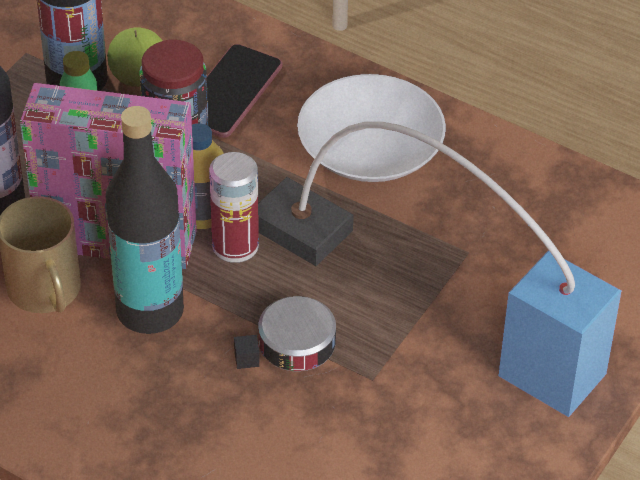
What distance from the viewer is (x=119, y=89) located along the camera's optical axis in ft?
8.512

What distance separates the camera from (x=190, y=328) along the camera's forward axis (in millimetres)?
2341

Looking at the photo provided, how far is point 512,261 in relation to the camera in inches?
95.02

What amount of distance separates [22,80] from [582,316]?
2.683 ft

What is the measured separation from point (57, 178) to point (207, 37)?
1.363 ft

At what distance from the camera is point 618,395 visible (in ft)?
7.499

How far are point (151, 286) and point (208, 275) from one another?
129 mm

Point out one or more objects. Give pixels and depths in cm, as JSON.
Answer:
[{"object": "bottle", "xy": [144, 233], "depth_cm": 221.2}, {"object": "cube", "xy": [246, 351], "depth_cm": 228.8}]

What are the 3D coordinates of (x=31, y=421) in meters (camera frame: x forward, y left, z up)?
(2.252, 0.308, -0.194)

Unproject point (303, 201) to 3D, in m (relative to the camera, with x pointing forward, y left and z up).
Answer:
(2.402, 0.019, 0.044)

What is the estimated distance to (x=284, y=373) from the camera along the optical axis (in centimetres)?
230.0

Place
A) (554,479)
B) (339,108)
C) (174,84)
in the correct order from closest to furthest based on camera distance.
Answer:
(554,479) → (174,84) → (339,108)

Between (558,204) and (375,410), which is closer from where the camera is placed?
(375,410)

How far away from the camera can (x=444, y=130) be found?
2.495m

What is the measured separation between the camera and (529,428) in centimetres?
225.4

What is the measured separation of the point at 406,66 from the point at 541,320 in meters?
1.783

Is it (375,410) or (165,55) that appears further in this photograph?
(165,55)

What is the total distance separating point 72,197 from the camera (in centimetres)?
233.9
